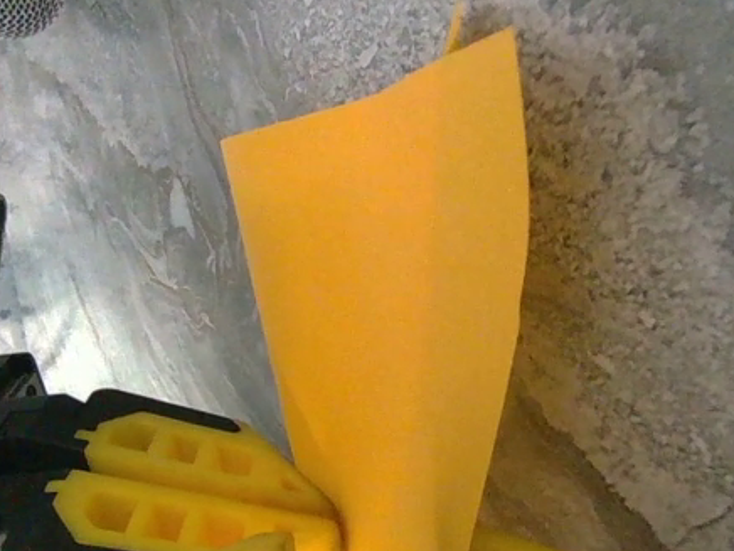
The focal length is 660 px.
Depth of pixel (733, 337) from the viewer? Approximately 7.2 centimetres
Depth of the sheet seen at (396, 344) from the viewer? Approximately 11.8 centimetres
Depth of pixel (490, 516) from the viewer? Approximately 11.1 centimetres
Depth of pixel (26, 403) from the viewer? Approximately 16.2 centimetres
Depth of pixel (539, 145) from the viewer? Approximately 9.0 centimetres
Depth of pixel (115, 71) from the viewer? Approximately 24.9 centimetres
